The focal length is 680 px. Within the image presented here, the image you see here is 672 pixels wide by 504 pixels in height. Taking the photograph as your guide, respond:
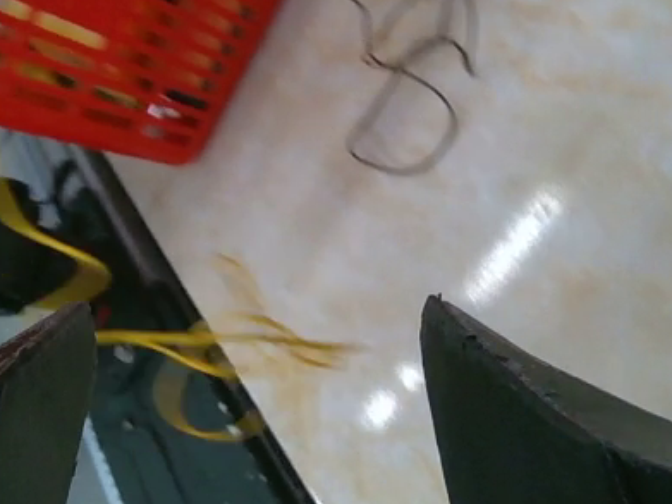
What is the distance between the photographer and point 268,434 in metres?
0.405

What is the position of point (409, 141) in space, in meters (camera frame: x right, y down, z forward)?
(0.041, -0.062, 0.384)

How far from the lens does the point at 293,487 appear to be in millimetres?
385

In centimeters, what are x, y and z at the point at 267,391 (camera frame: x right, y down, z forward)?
(-4.2, 8.4, 41.0)

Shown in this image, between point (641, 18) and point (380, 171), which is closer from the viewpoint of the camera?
point (641, 18)

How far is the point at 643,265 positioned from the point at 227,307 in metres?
0.256

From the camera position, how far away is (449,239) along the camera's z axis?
0.355 m

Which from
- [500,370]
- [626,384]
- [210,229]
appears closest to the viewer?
[500,370]

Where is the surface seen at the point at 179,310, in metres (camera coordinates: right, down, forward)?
(-0.113, 0.042, 0.479)

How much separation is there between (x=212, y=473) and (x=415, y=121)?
0.247m

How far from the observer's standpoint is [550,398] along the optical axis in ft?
0.311

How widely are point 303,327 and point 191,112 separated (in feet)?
0.580

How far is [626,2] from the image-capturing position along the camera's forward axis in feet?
1.061

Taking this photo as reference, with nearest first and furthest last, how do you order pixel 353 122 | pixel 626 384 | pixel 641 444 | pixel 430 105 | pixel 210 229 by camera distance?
pixel 641 444, pixel 626 384, pixel 430 105, pixel 353 122, pixel 210 229

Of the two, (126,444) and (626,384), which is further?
(126,444)

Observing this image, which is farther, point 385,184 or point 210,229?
point 210,229

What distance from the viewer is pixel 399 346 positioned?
1.182ft

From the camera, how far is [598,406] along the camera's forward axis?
0.093 meters

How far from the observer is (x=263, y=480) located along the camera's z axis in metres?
0.395

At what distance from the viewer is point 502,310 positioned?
1.079ft

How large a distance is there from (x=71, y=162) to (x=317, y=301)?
34.4 centimetres

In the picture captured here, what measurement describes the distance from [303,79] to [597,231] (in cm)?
22.4

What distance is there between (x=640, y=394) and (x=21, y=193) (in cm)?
39.9
